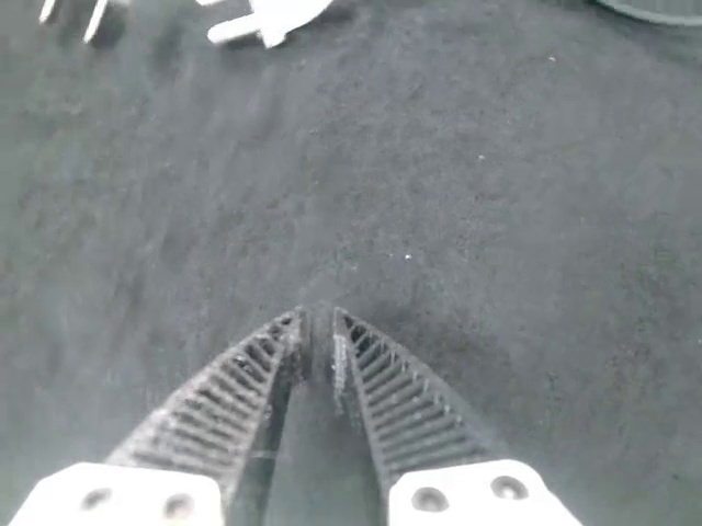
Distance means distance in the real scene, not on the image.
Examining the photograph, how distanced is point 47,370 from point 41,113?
74 millimetres

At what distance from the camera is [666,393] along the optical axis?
0.150 m

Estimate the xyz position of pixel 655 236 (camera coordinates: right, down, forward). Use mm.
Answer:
(98, -6, 158)

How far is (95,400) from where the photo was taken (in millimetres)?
136

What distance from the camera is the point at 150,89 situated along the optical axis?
0.150m

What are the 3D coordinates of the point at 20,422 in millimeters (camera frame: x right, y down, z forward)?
(-87, 45, 134)

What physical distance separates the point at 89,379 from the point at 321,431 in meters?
0.065

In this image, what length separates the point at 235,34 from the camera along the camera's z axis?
148 mm

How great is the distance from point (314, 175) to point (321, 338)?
1.91 inches

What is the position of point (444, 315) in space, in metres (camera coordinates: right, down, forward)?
(0.030, 0.018, 0.148)

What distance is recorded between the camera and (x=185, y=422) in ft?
0.294

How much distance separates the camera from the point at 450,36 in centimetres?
16.2

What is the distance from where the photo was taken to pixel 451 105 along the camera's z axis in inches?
6.22

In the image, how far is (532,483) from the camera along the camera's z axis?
7.5 centimetres

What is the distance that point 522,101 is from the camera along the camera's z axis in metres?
0.160

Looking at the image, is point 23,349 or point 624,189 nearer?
point 23,349

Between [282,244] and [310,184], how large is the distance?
2.0cm

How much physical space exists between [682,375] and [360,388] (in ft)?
0.370

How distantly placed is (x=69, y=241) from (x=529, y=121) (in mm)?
143
